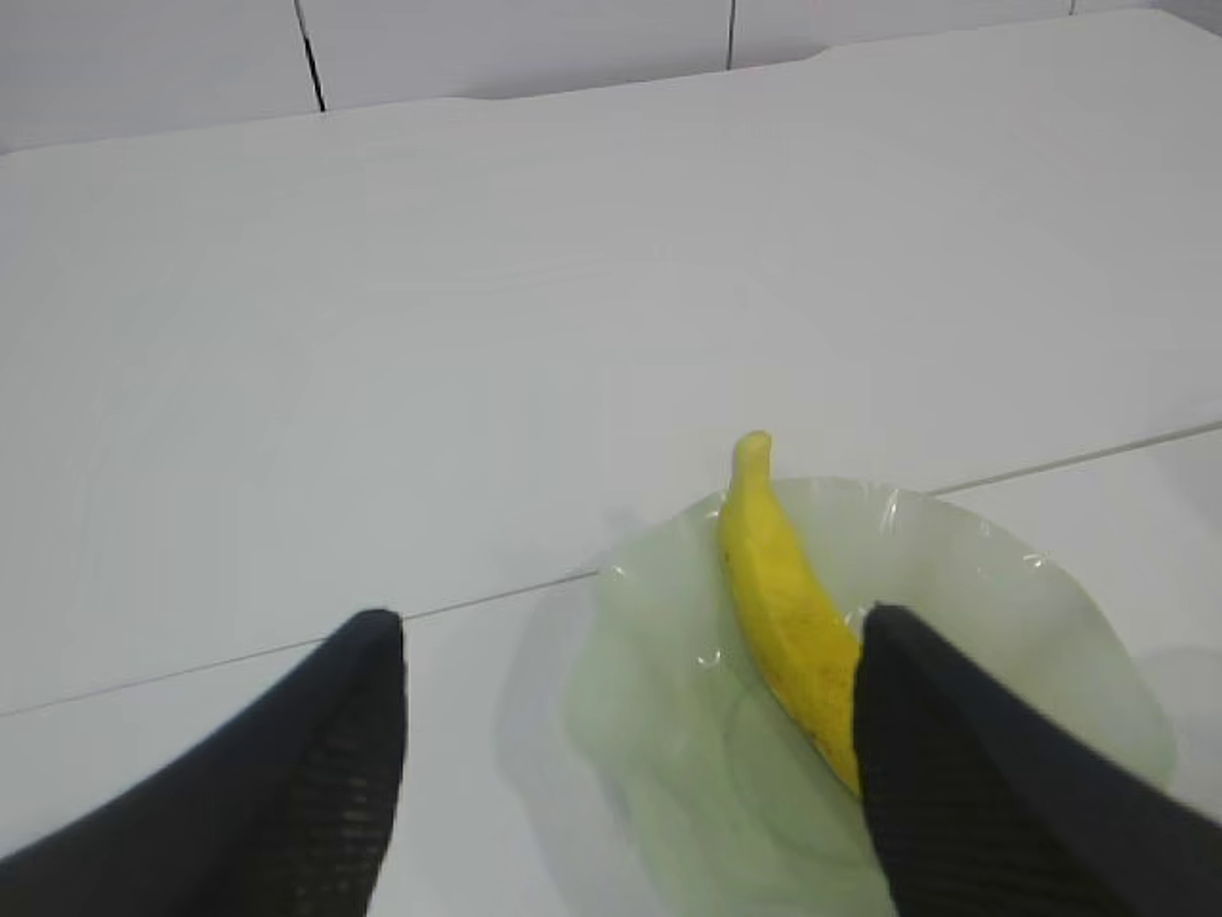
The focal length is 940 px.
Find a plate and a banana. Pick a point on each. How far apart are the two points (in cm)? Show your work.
Plate: at (1032, 633), depth ≈ 39.2 cm
Banana: at (793, 619), depth ≈ 39.6 cm
Gap in the image plane ≈ 9.8 cm
Depth gap = 39.6 − 39.2 = 0.4 cm
Distance = √(gap in the image plane² + depth gap²) = √(9.8² + 0.4²) = 9.8 cm
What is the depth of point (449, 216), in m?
0.74
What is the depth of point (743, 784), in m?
0.38
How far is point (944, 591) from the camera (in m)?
0.42
